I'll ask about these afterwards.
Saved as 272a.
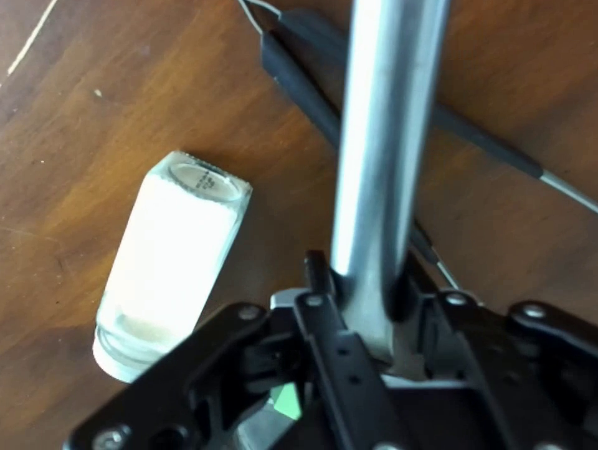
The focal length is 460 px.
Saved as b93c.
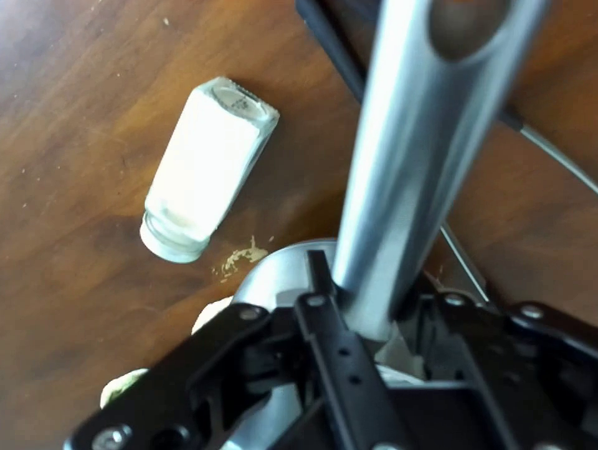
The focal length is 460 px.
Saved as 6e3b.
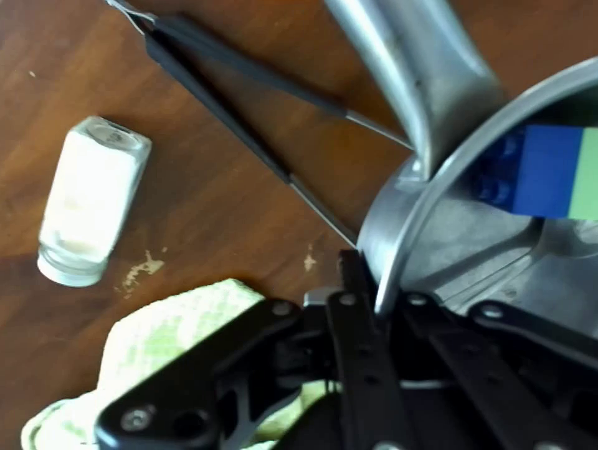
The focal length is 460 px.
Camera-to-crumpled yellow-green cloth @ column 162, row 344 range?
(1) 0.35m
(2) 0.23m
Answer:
1
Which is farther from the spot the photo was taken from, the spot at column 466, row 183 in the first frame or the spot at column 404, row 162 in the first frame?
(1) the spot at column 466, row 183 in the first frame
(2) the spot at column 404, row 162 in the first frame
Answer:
1
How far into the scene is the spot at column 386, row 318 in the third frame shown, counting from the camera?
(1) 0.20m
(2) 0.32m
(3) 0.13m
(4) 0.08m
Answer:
3
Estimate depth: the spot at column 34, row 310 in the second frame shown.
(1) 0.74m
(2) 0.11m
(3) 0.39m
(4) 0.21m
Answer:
3
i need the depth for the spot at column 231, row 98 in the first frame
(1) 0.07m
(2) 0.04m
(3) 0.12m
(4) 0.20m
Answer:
4
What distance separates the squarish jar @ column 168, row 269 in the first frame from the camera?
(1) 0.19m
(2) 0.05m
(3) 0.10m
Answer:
1
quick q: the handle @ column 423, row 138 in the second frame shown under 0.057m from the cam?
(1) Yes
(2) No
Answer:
2
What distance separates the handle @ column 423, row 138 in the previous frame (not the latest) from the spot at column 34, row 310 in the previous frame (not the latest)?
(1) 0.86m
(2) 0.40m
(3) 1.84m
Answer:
2
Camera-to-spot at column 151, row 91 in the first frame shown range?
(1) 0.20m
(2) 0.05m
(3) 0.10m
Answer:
1
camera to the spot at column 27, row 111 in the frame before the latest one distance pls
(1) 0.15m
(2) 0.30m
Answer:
2
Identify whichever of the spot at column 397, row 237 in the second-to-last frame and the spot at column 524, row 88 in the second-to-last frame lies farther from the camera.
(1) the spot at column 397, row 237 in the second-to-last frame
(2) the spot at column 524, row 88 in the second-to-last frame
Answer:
2
